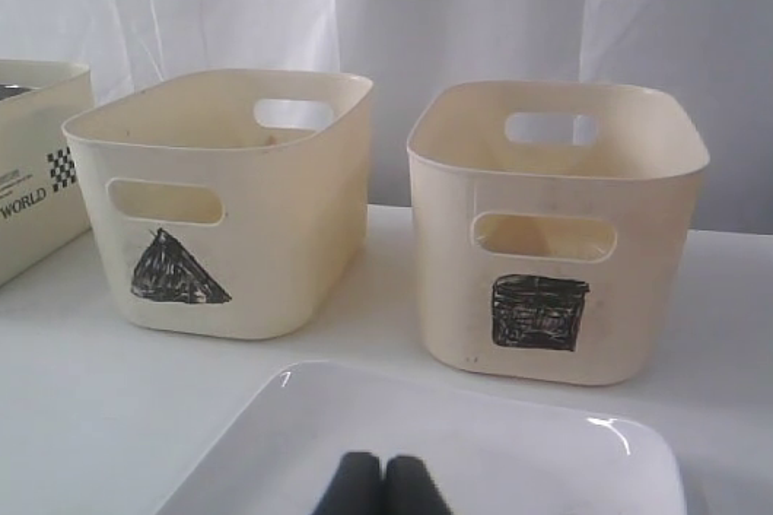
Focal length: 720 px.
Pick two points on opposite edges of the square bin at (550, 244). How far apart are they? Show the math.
True size ≈ 15.1 cm
Edges: (414, 227), (685, 238)
Size in the image = sqrt((685 - 414)^2 + (238 - 227)^2) = 271 px
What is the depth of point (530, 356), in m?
0.441
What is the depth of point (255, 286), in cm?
48.9
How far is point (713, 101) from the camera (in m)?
0.686
